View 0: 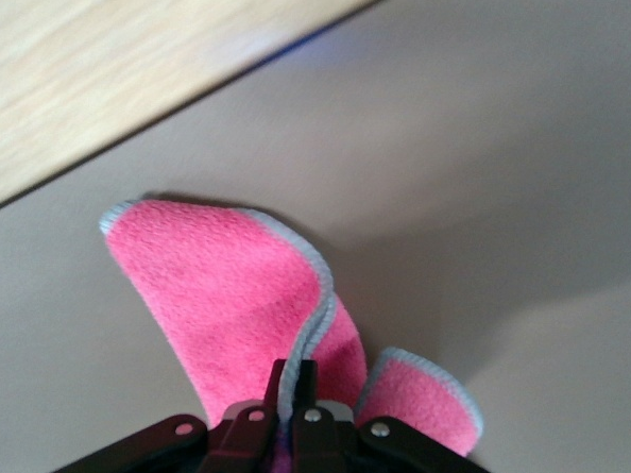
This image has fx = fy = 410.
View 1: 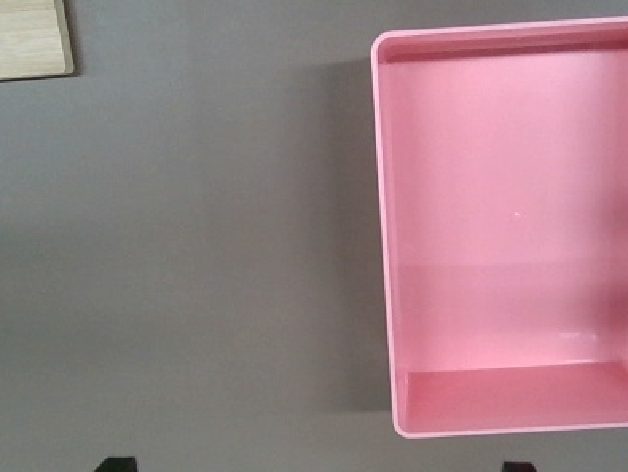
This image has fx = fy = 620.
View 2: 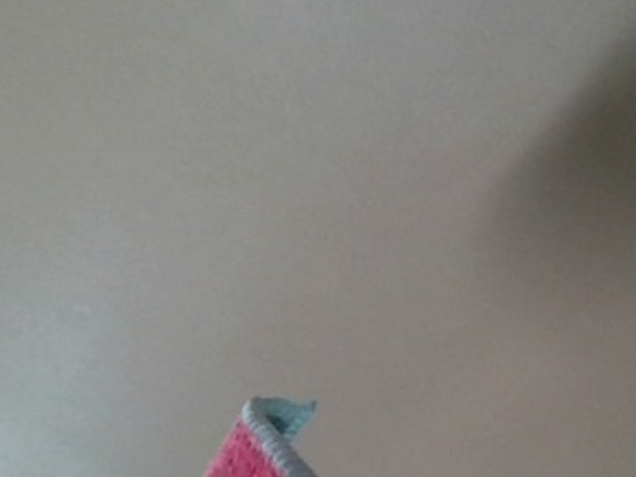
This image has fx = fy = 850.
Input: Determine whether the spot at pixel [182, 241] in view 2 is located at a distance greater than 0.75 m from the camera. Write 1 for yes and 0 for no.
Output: 0
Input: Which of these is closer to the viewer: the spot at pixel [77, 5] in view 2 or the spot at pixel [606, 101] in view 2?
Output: spot at pixel [606, 101] in view 2
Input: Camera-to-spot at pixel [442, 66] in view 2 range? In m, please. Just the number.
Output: 0.37
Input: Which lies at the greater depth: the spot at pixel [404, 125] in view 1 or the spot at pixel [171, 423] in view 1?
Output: spot at pixel [171, 423] in view 1
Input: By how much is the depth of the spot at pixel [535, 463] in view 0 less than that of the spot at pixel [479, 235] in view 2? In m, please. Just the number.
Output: 0.18
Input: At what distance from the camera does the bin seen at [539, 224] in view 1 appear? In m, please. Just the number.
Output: 0.55
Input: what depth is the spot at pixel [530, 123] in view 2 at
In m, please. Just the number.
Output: 0.36
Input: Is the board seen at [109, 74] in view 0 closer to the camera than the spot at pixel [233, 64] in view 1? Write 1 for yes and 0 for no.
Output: 1
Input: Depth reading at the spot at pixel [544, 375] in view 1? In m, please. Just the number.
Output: 0.56
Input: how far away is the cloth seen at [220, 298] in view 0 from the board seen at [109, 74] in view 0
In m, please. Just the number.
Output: 0.09
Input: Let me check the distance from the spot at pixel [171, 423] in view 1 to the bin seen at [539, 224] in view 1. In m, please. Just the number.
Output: 0.41
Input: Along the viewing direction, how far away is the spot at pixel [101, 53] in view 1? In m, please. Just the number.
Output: 0.56
